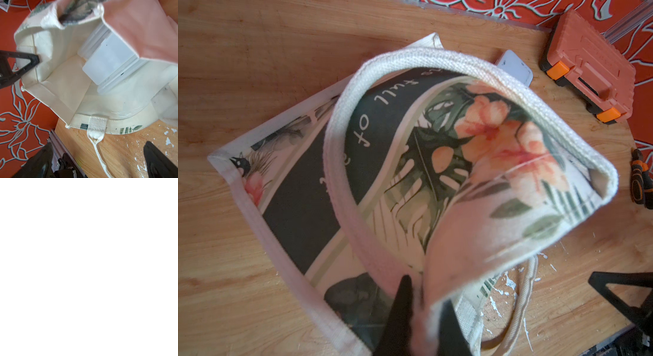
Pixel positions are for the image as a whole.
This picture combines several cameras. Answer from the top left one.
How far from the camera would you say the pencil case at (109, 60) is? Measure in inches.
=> ~9.8 in
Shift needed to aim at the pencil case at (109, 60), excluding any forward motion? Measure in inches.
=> 0.9 in to the right and 1.2 in up
